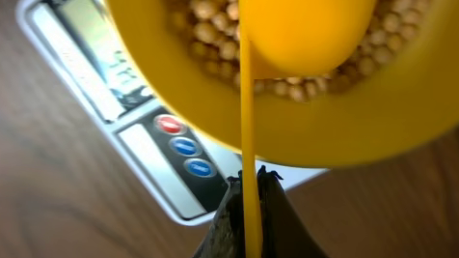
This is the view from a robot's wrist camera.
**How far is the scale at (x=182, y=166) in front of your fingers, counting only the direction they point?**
65 mm

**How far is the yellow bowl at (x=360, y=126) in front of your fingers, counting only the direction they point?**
45 mm

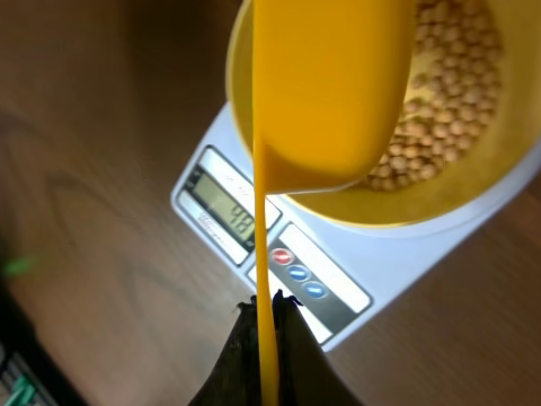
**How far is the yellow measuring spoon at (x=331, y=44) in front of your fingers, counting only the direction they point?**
27 mm

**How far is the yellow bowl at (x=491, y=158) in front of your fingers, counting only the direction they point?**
80 mm

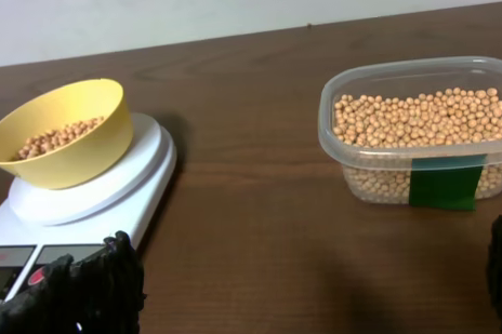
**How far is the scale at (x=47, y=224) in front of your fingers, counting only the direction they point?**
162 mm

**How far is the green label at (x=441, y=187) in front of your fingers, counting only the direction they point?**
142 mm

